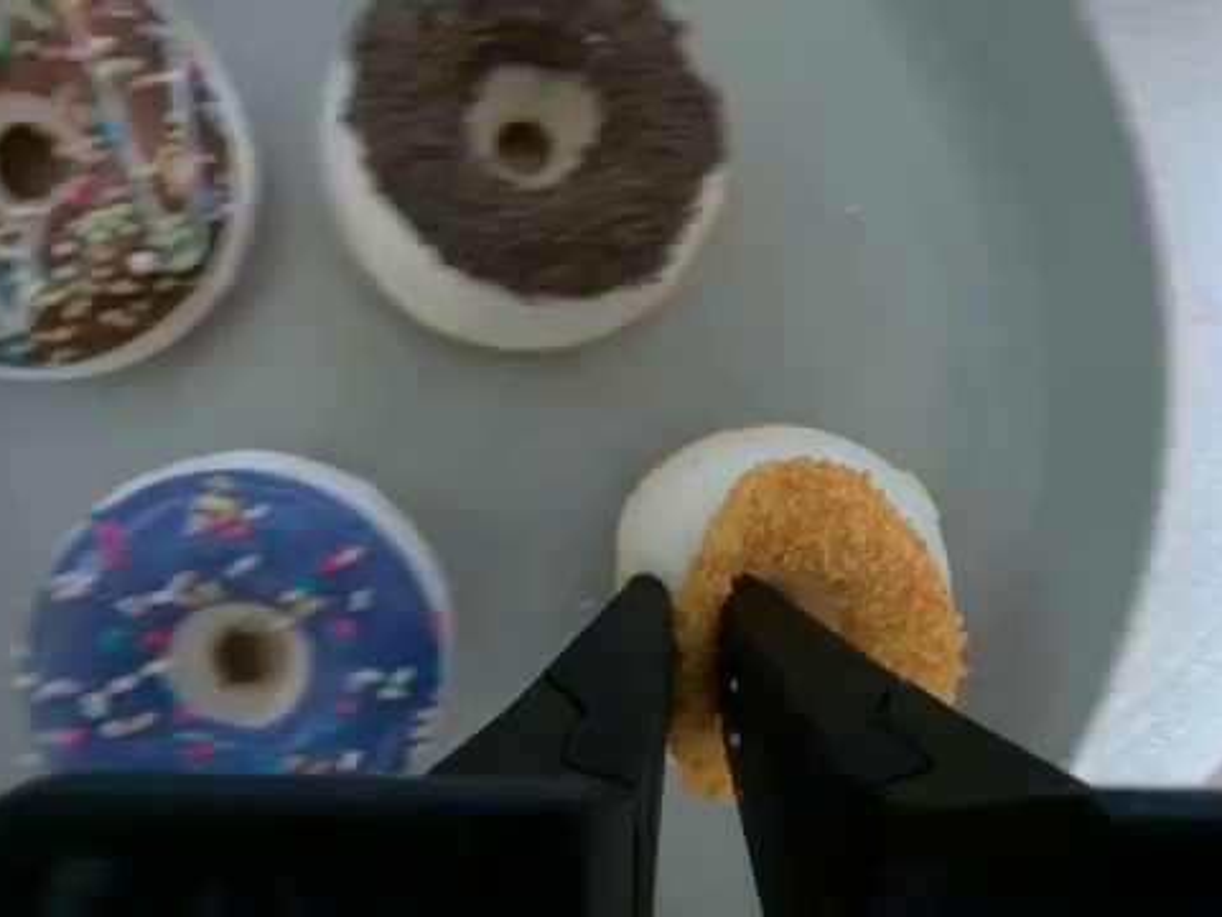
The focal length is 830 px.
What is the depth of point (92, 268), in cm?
9.5
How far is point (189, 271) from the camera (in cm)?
9.9
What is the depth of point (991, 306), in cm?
13.0
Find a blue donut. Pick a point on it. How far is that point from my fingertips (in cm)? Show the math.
Where the fingertips would meet: pixel (663, 611), depth ≈ 11.0 cm
Blue donut: pixel (232, 653), depth ≈ 10.3 cm
Ahead = object depth − fingertip depth = 10.3 − 11.0 = -0.7 cm
Right of the fingertips ≈ -5.5 cm
Down from the fingertips ≈ 0.4 cm
Straight-line distance = √(ahead² + right² + down²) = √((-0.7)² + (-5.5)² + 0.4²) = 5.6 cm
